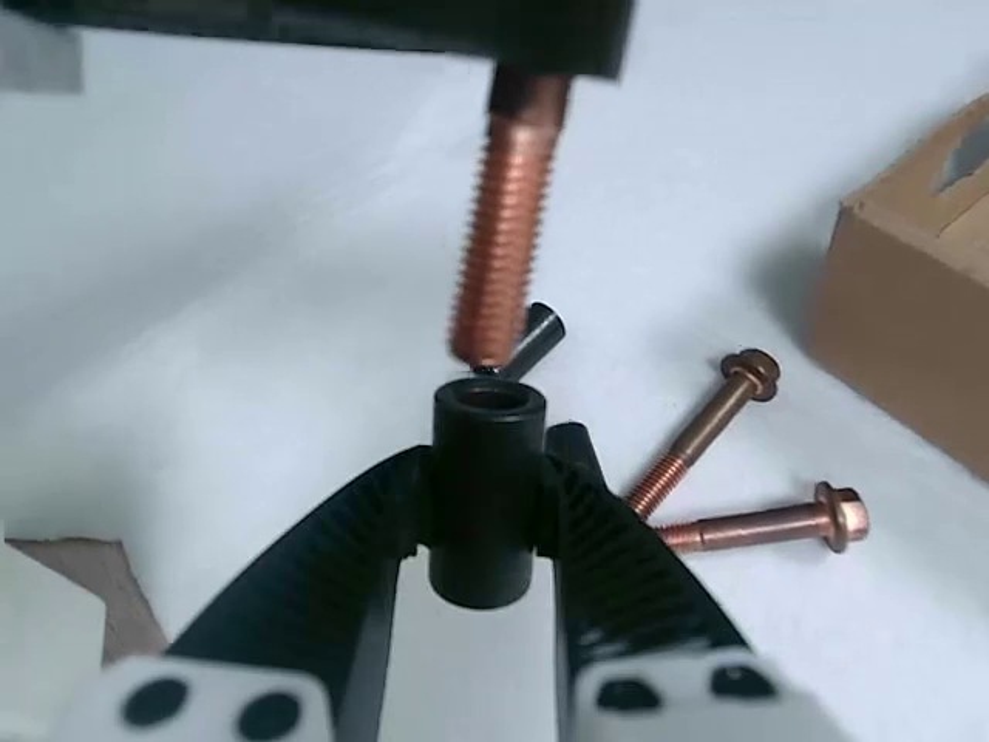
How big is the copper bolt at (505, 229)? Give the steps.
Actual size ~ 3.6 cm
Opposite edges: (482, 365), (532, 74)
Size in pixels = sqrt((532 - 482)**2 + (365 - 74)**2) = 295 px
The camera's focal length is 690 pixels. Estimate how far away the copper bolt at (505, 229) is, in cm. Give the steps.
Depth = focal length * actual size / size in pixels = 690 * 3.6 / 295 = 8.4 cm
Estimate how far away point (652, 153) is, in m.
0.33
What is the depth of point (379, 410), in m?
0.25
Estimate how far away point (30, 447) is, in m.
0.26
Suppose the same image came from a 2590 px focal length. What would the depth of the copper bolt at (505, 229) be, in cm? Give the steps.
Depth = focal length * actual size / size in pixels = 2590 * 3.6 / 295 = 31.6 cm
